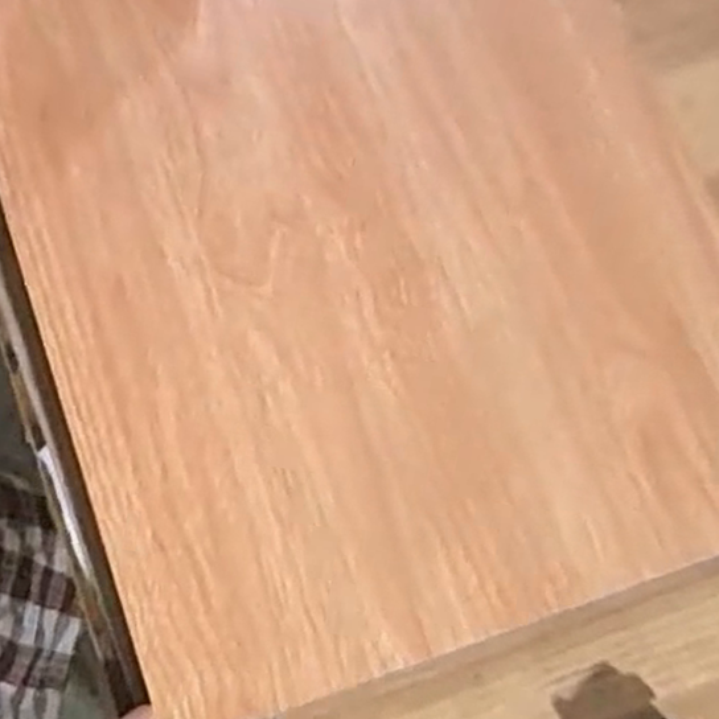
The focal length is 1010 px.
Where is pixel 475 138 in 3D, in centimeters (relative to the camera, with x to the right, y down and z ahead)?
(6.6, -12.4, 59.7)

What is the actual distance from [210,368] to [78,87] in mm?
187

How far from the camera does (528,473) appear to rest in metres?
0.525

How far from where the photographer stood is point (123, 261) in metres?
0.566

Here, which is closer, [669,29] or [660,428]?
[660,428]

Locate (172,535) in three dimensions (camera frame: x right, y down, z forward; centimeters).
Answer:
(-9.5, 9.1, 50.4)

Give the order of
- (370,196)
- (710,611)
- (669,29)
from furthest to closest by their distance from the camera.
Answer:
(669,29) > (370,196) > (710,611)

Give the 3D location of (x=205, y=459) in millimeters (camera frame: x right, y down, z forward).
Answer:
(-81, 54, 523)

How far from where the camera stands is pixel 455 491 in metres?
0.523

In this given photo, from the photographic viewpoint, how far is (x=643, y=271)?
1.836 ft

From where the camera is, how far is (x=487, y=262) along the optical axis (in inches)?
22.40

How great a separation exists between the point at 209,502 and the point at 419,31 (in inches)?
12.21

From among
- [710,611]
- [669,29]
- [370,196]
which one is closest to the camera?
[710,611]

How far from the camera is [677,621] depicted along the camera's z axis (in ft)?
1.711

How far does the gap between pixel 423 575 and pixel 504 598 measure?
4.2 centimetres

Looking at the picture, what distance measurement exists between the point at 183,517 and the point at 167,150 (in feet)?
0.714

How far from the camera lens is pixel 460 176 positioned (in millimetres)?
589

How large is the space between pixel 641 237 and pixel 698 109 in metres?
0.124

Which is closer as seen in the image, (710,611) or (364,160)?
(710,611)

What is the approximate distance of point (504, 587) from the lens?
1.643 ft

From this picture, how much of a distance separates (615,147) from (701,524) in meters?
0.218

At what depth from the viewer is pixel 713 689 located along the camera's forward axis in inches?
19.97
